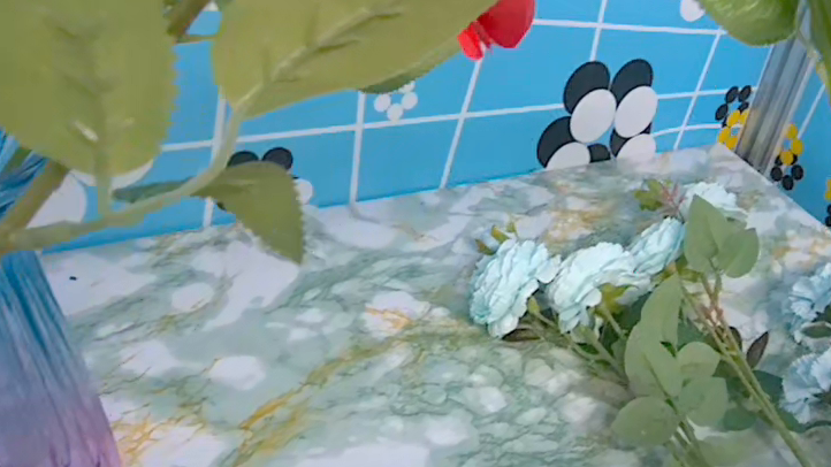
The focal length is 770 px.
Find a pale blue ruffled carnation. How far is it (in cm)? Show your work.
Position in the image: (520, 267)
Edge pixels: (478, 323), (536, 240)
Size in the image = sqrt((536 - 478)**2 + (323 - 240)**2) = 101 px
True size ~ 7.3 cm
Distance = focal length * true size / size in the image = 770 * 7.3 / 101 = 55.7 cm
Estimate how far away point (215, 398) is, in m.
0.481
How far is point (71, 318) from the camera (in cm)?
50.5
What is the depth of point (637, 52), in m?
0.767
